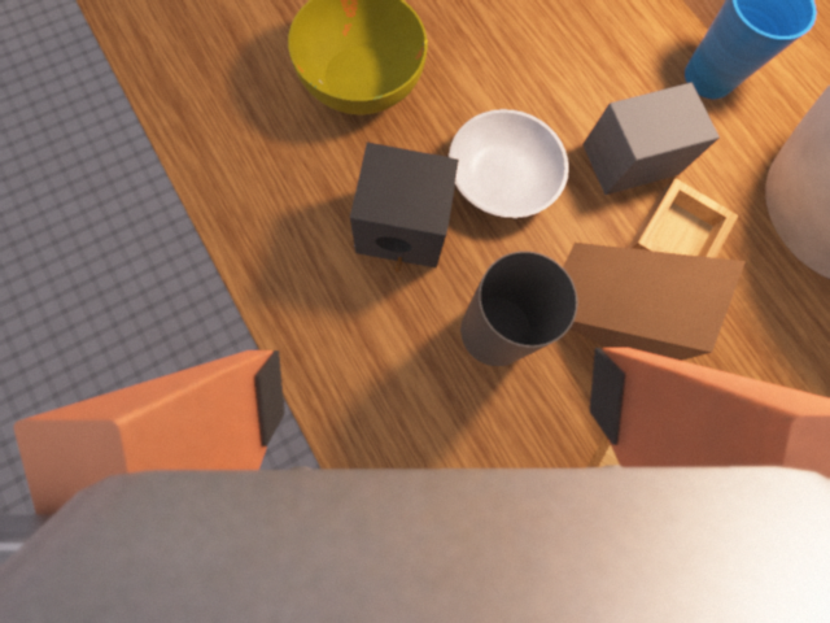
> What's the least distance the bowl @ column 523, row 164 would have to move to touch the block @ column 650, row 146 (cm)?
about 4 centimetres
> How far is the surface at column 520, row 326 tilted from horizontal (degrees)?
about 1°
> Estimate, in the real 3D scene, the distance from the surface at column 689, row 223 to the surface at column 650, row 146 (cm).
about 10 centimetres
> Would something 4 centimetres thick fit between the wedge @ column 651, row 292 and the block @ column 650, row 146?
yes
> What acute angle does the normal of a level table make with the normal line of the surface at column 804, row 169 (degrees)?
about 77°
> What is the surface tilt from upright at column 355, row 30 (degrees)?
about 48°
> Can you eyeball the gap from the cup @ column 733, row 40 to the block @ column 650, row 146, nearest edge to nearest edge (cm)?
about 6 centimetres
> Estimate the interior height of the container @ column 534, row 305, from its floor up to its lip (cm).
about 11 centimetres
